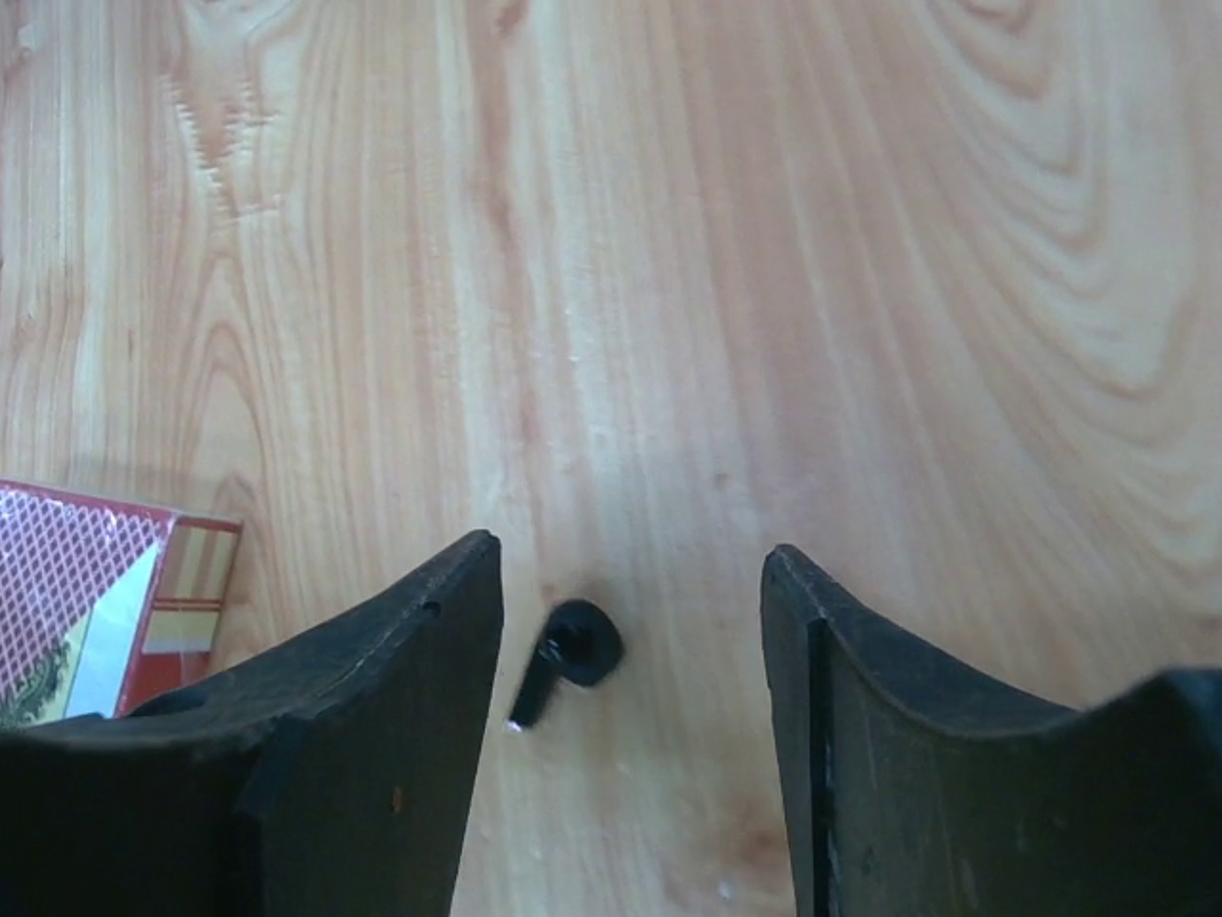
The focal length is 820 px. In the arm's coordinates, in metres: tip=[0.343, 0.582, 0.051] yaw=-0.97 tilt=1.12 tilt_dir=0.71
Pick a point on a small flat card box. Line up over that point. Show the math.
Small flat card box: pixel (71, 602)
Where the gripper would land: (663, 566)
Gap right in the image ~ -0.139 m
Gap up in the image ~ -0.007 m
Image right, in the arm's axes = (cos(yaw), sin(yaw)) = (cos(-0.97), sin(-0.97)) = (0.565, -0.825)
Image up, in the arm's axes = (-sin(yaw), cos(yaw)) = (0.825, 0.565)
Move = gap right * image right + gap up * image up = -0.139 * (0.565, -0.825) + (-0.007) * (0.825, 0.565) = (-0.084, 0.111) m
New position = tip + move = (0.343, 0.582) + (-0.084, 0.111) = (0.259, 0.693) m
Distance to move = sqrt((-0.084)**2 + 0.111**2) = 0.139 m
Already lined up (within 0.02 m)? 0.139 >= 0.02, so no
